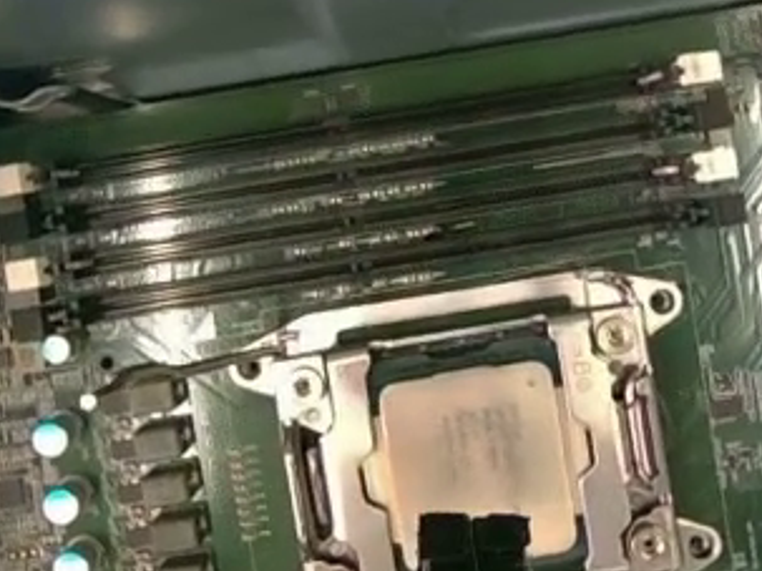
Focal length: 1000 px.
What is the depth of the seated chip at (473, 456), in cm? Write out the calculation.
Actual span: about 8.2 cm
Edges: (289, 484), (660, 429)
Span in the image = sqrt((660 - 289)^2 + (484 - 429)^2) = 375 px
Distance = focal length * actual span / span in the image = 1000 * 8.2 / 375 = 21.9 cm
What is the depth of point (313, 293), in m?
0.225
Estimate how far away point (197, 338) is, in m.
0.225
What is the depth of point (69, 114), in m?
0.220
